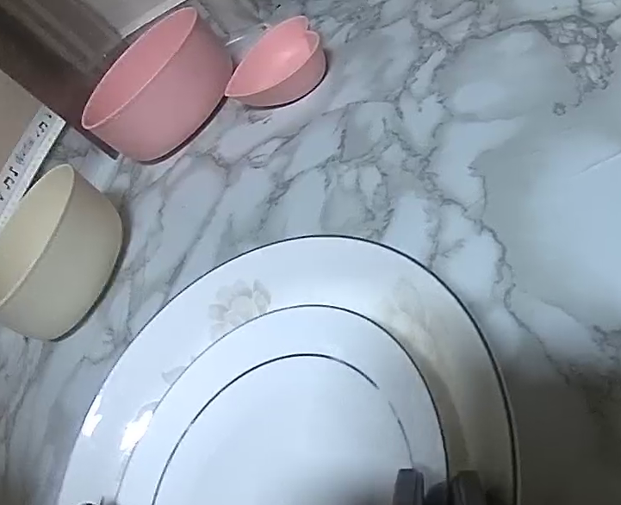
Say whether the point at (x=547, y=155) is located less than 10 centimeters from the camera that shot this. No.
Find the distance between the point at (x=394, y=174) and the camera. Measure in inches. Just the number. 11.0
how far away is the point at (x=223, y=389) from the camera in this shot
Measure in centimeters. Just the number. 24.0
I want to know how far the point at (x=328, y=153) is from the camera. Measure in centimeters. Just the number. 32.0
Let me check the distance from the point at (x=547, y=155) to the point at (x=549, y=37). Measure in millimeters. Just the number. 78
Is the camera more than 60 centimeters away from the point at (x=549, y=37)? No.
